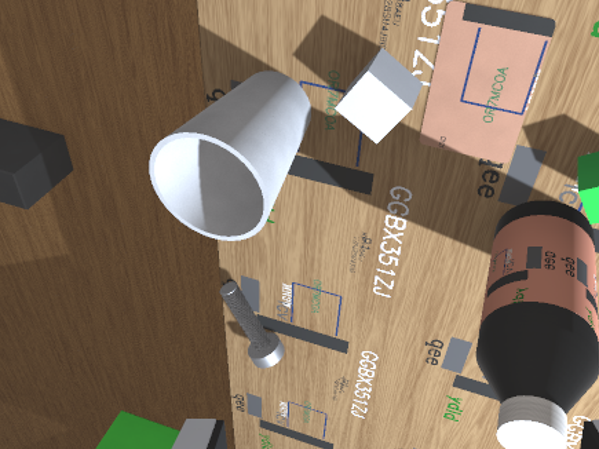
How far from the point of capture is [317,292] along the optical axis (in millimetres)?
461

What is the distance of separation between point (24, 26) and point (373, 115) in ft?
4.751

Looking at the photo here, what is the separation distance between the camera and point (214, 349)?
212.7 centimetres

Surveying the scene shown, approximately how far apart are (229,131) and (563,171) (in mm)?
190

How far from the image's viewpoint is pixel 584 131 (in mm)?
301

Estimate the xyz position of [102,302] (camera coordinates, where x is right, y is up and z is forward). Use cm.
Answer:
(-73.4, -29.1, 218.6)

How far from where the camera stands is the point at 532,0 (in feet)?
0.890

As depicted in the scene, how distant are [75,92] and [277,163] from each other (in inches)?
56.18

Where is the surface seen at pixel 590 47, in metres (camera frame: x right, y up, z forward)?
(0.143, 0.087, 0.275)

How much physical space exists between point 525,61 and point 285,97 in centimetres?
13.1

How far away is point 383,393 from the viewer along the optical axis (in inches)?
20.35

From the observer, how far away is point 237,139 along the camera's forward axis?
0.918ft

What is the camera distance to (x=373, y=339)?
474 millimetres

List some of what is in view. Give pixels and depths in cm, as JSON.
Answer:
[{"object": "cup", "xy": [216, 175], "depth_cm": 34.2}, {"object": "card", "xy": [484, 79], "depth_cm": 30.3}, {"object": "bolt", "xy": [260, 340], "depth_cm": 49.6}, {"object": "cube", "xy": [379, 97], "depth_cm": 29.9}, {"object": "bottle", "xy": [540, 324], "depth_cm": 26.4}]

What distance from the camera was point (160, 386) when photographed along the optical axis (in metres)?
2.457
